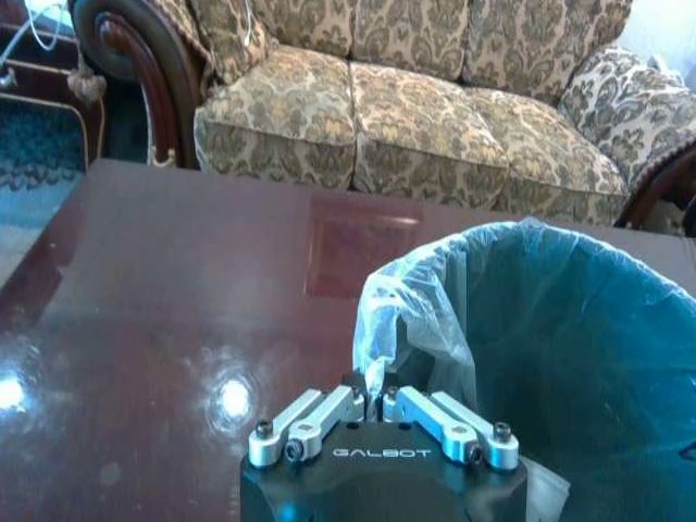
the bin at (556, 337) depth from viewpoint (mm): 303
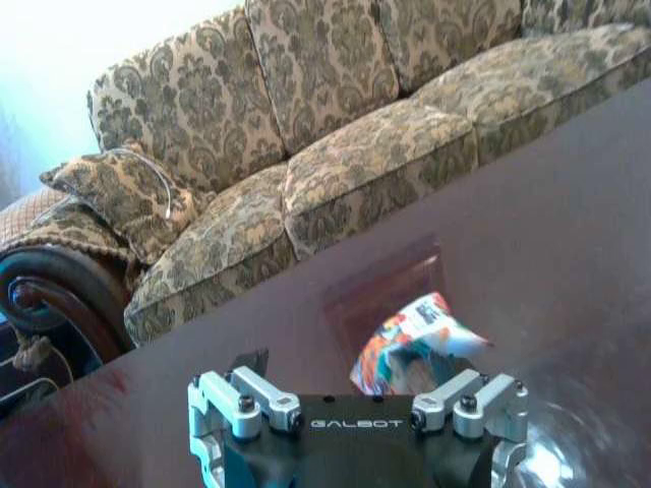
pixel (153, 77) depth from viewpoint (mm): 1345
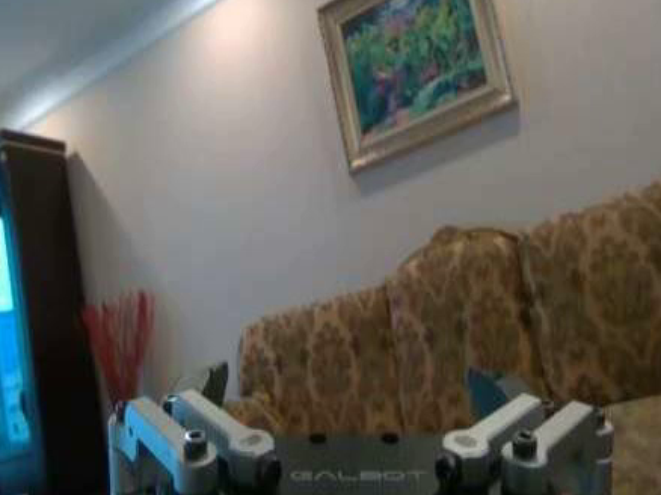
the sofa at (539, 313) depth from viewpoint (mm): 1781
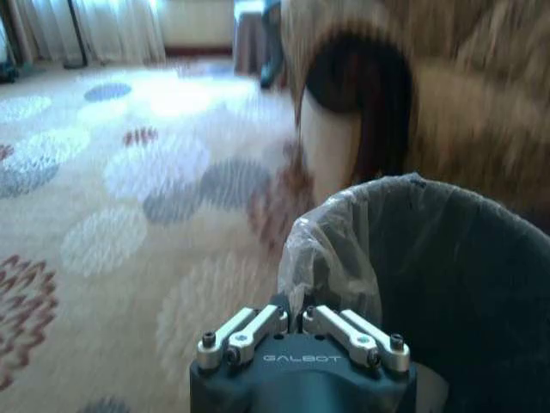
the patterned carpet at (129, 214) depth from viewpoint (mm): 1205
